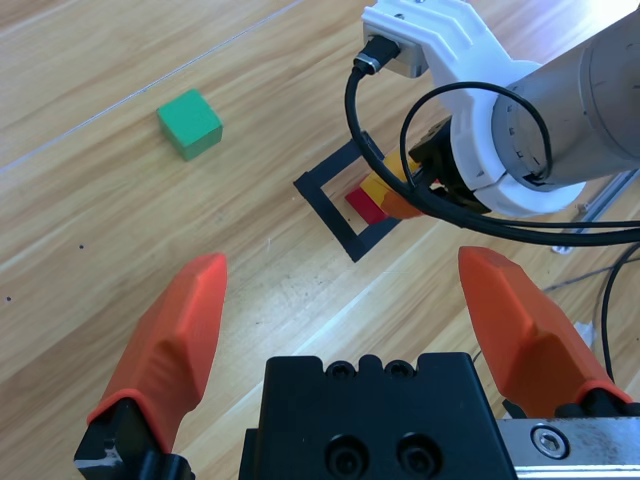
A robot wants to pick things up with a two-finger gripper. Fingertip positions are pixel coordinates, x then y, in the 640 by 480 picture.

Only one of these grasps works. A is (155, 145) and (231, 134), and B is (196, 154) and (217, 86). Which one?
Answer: A

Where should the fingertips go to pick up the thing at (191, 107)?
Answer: [[150, 157], [228, 106]]

